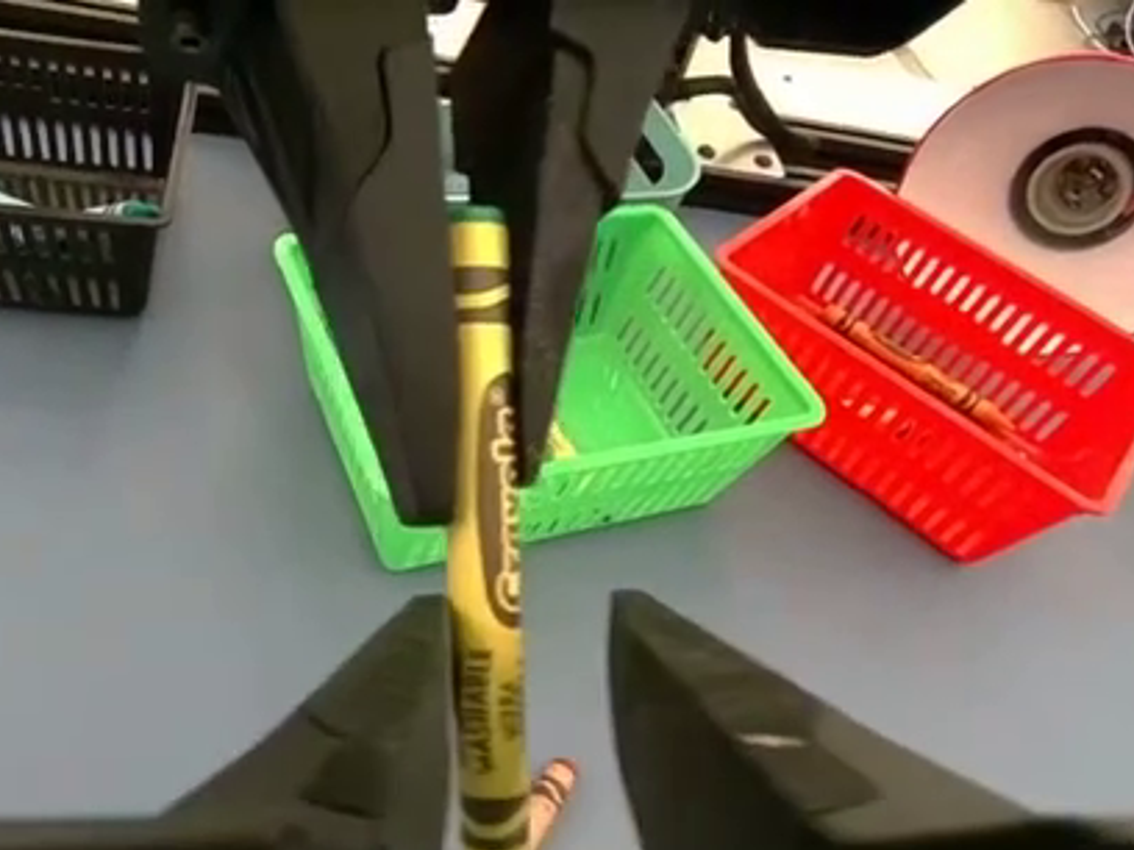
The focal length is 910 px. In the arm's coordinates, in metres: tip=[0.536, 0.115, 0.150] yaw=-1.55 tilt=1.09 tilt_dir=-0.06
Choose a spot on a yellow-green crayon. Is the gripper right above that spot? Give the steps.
Yellow-green crayon: pixel (485, 476)
Where the gripper would land: (529, 648)
Gap right in the picture ≈ -0.009 m
Gap up in the picture ≈ 0.011 m
Picture right, in the arm's axes = (cos(yaw), sin(yaw)) = (cos(-1.55), sin(-1.55)) = (0.021, -1.000)
Picture up, in the arm's axes = (-sin(yaw), cos(yaw)) = (1.000, 0.021)
Move = gap right × picture right + gap up × picture up = -0.009 × (0.021, -1.000) + 0.011 × (1.000, 0.021) = (0.011, 0.009) m
Goal = tip + move = (0.536, 0.115) + (0.011, 0.009) = (0.547, 0.124) m
Length of the move = √(0.011² + 0.009²) = 0.014 m
Lined up (within 0.02 m)? 0.014 < 0.02, so yes
